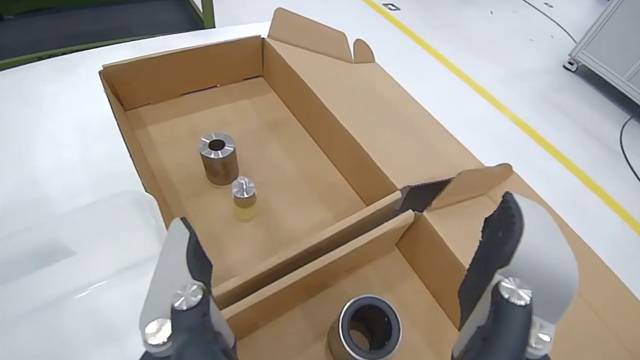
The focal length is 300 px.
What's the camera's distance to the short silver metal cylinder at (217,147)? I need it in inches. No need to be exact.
Around 13 in.
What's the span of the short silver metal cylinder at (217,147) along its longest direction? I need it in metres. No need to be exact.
Probably 0.06 m.
